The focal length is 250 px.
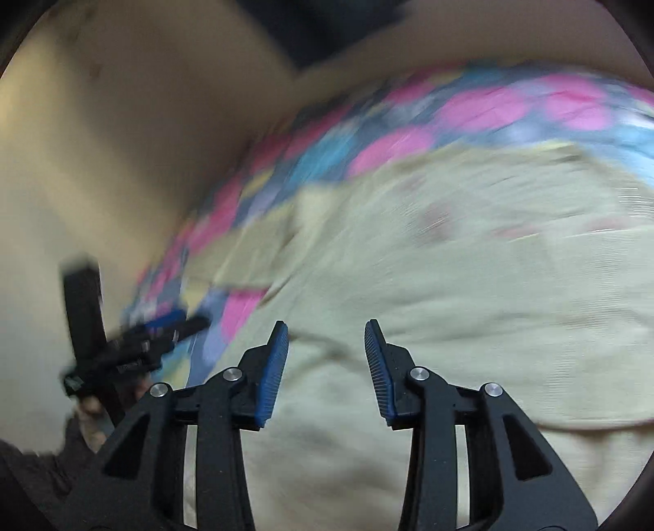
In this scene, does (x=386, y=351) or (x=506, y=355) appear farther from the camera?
(x=506, y=355)

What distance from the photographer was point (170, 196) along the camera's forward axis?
929mm

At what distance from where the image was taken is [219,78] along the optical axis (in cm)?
82.4

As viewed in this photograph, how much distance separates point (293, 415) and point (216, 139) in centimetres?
119.0

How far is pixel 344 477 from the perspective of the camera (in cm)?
10.7

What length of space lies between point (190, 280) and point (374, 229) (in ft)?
1.212

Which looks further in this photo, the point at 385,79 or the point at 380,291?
the point at 385,79

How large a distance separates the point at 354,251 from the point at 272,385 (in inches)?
6.52

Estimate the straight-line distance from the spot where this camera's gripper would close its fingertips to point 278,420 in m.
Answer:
0.087

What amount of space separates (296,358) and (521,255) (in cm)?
18.5

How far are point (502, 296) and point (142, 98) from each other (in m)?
1.335

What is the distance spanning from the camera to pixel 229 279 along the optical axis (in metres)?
0.334

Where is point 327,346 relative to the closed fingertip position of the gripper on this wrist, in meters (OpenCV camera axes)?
(-0.001, 0.024, 0.051)

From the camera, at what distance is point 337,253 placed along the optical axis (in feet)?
0.794

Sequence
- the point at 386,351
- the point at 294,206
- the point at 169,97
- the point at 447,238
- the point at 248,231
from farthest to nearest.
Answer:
1. the point at 169,97
2. the point at 248,231
3. the point at 294,206
4. the point at 447,238
5. the point at 386,351

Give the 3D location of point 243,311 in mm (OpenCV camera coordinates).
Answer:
(-94, 52, 269)

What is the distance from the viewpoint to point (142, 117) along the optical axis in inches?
28.97

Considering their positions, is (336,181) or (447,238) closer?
(447,238)

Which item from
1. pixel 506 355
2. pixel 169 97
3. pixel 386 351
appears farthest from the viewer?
pixel 169 97

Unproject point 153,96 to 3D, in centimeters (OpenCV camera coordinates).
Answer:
(-77.9, -75.9, 73.3)

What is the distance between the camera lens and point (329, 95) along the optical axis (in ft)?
2.289

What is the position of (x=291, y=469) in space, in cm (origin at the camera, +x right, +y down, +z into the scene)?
(-2.3, 13.4, 12.3)

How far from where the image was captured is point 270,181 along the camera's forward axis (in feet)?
1.625

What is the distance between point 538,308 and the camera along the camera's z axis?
4.39 inches

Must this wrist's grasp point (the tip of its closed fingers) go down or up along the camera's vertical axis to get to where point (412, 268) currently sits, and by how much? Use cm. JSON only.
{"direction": "up", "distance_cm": 3.4}

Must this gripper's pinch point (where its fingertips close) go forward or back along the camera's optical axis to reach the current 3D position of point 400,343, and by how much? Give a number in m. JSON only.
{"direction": "forward", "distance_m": 0.025}

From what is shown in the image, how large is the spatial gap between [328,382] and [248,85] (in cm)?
109.6
